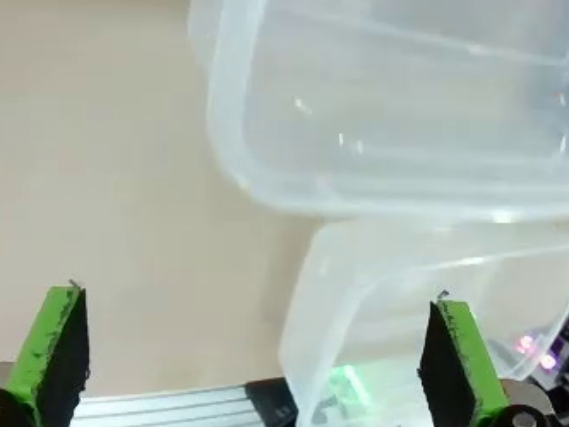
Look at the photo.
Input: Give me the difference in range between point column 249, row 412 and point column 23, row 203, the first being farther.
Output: Approximately 0.501 m
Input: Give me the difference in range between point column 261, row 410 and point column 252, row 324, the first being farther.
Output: Approximately 0.261 m
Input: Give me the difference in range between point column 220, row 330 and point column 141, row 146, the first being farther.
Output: Approximately 0.141 m
